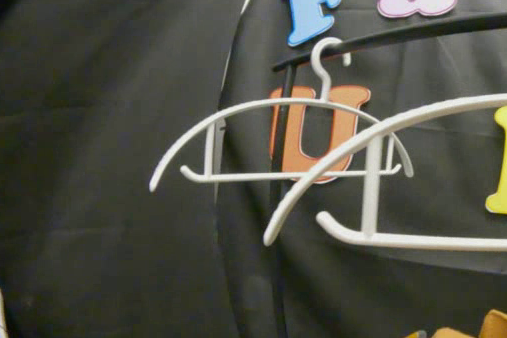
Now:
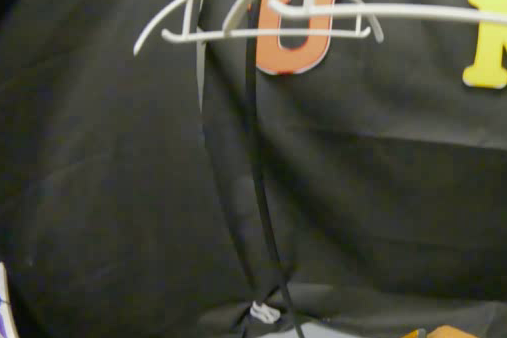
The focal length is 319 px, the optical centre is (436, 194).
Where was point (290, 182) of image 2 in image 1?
[302, 288]
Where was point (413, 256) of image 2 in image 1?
out of view
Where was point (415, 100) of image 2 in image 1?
[436, 223]
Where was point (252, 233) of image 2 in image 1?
[258, 329]
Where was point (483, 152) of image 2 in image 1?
[501, 278]
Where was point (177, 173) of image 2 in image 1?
[187, 261]
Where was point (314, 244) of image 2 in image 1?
out of view
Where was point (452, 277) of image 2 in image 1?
out of view
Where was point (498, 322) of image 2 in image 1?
out of view
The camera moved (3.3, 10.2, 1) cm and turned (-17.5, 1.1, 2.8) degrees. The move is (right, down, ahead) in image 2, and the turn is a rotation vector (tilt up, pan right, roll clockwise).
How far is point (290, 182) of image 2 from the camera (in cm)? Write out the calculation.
Same point in image 1: (302, 288)
Lens distortion: too large to triangulate
Depth ≈ 83.5 cm
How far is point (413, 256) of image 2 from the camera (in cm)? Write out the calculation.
Same point in image 1: out of view, so can't triangulate
Depth ≈ 88.0 cm
